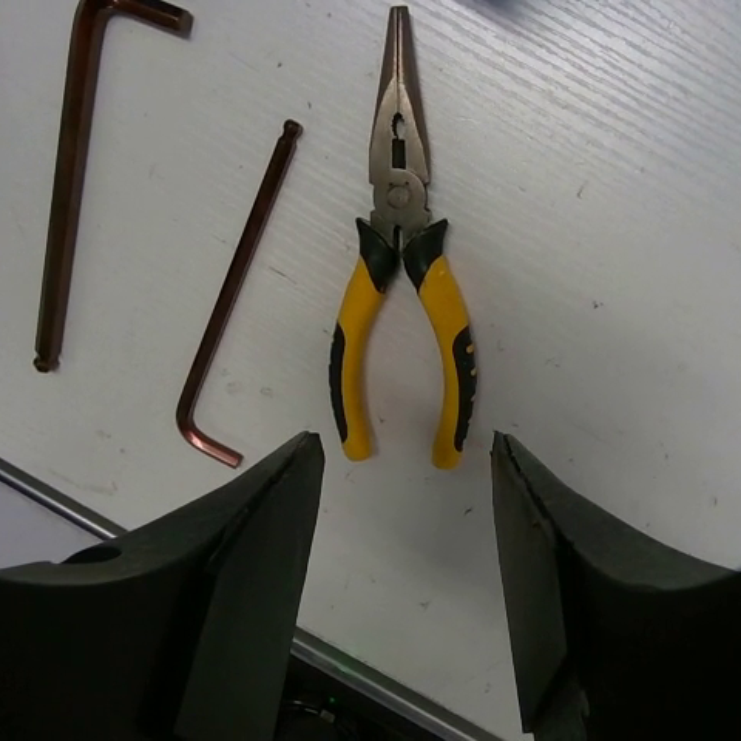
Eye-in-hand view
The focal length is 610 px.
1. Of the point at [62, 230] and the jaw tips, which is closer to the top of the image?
the point at [62, 230]
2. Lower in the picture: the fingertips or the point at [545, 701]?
the point at [545, 701]
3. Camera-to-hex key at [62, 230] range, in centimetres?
24.3
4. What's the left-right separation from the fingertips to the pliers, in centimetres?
left: 0.7
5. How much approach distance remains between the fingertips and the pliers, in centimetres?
10.2
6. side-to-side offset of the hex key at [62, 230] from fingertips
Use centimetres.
left: 14.4
